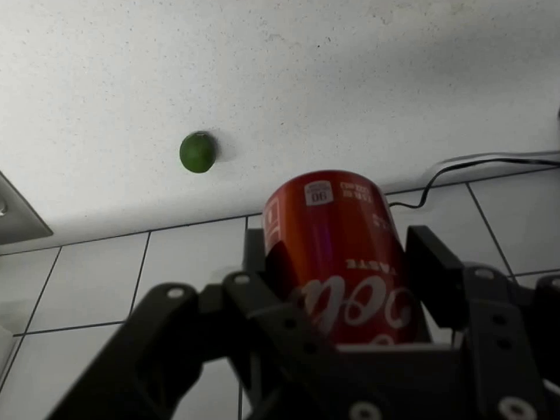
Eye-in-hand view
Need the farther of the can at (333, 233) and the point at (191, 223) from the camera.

the point at (191, 223)

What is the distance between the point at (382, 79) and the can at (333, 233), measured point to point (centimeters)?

53.2 cm

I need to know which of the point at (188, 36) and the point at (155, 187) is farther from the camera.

the point at (155, 187)

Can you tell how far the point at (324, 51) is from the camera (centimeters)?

59.0 cm

